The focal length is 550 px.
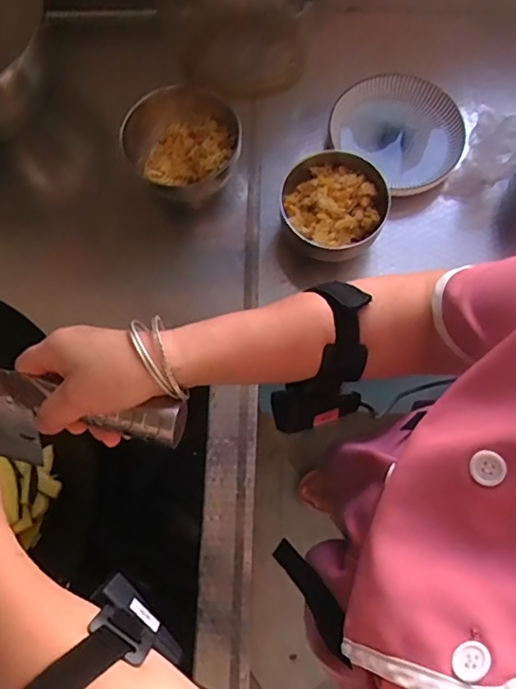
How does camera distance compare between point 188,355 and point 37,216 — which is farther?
point 37,216

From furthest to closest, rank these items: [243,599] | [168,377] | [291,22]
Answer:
[291,22], [243,599], [168,377]

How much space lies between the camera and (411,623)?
27.0 centimetres

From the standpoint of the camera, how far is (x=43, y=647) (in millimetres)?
286

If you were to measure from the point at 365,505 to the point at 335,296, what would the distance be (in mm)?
234

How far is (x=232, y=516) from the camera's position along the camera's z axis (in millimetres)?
621

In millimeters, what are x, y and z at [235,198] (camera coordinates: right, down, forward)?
(-31, -198, 740)

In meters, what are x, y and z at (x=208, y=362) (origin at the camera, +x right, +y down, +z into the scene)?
(-0.033, 0.012, 0.367)

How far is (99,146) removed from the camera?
2.825ft

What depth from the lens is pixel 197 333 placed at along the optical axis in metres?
0.37

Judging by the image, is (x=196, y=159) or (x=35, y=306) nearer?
(x=196, y=159)

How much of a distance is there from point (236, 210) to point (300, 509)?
0.84m

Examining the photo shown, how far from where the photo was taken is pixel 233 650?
1.926 ft

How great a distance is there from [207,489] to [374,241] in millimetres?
368

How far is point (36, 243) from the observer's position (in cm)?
92.4

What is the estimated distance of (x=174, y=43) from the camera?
72.6 centimetres

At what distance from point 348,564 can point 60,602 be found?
29.8 centimetres

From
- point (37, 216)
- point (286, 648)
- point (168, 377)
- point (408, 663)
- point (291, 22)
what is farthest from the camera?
point (286, 648)

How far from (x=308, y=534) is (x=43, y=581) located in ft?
3.51

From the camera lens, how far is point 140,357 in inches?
13.88

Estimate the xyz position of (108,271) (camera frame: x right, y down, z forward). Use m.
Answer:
(-0.267, -0.131, 0.981)

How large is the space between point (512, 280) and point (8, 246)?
81.5cm

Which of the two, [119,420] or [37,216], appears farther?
[37,216]
